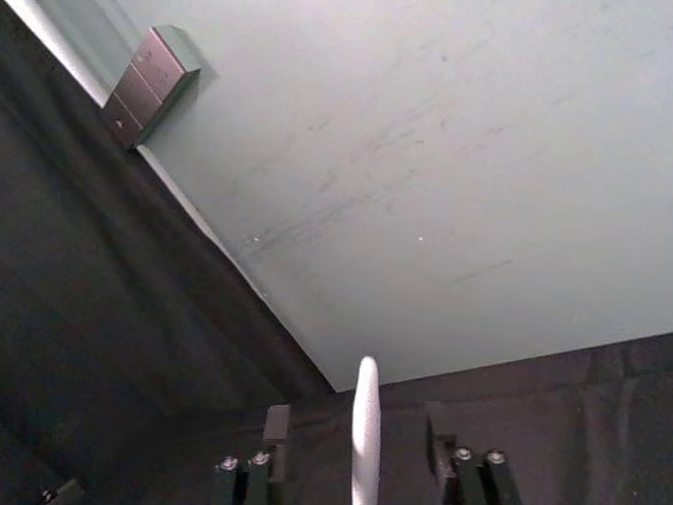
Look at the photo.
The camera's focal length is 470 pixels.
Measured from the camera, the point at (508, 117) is 602 millimetres away.
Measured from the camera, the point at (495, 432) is 351 millimetres away.
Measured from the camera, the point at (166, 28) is 757 millimetres away.
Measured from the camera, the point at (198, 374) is 977 millimetres away.
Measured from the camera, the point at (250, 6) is 685 millimetres away.
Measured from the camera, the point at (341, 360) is 1013 millimetres away.
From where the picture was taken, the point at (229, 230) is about 971 millimetres away.
